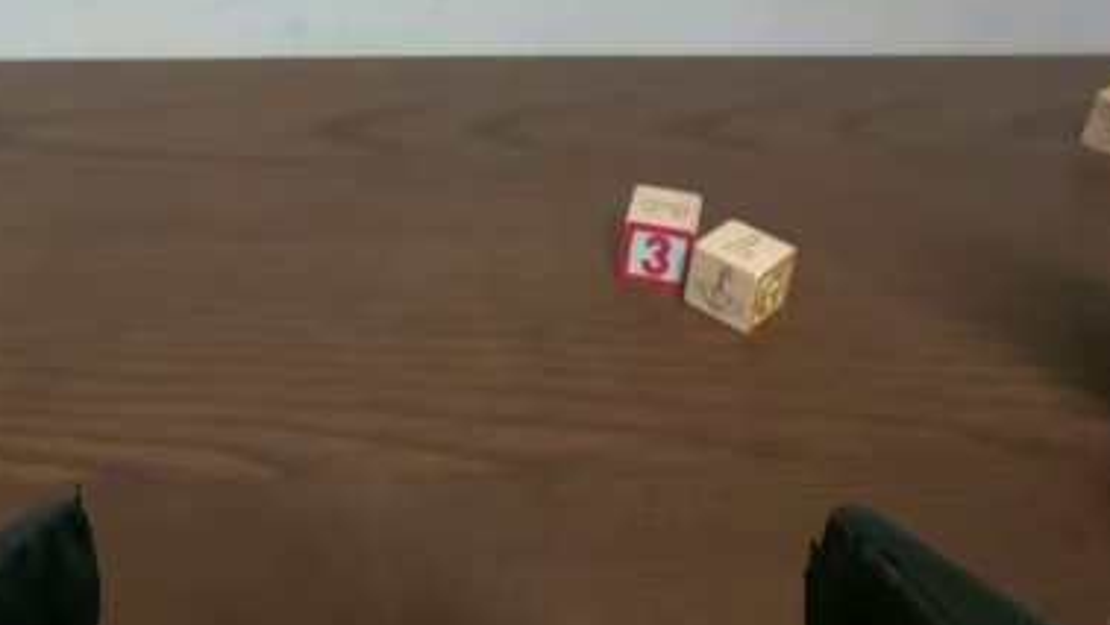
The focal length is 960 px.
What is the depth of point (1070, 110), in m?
0.565
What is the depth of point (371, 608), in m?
0.276
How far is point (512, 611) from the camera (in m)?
0.276
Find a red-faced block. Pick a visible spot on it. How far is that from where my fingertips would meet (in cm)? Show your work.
Where the fingertips would meet: at (446, 553), depth ≈ 9.5 cm
Red-faced block: at (662, 215), depth ≈ 40.0 cm
Ahead = object depth − fingertip depth = 40.0 − 9.5 = 30.5 cm
Right of the fingertips ≈ 8.7 cm
Down from the fingertips ≈ -3.4 cm
Straight-line distance = √(ahead² + right² + down²) = √(30.5² + 8.7² + (-3.4)²) = 31.9 cm
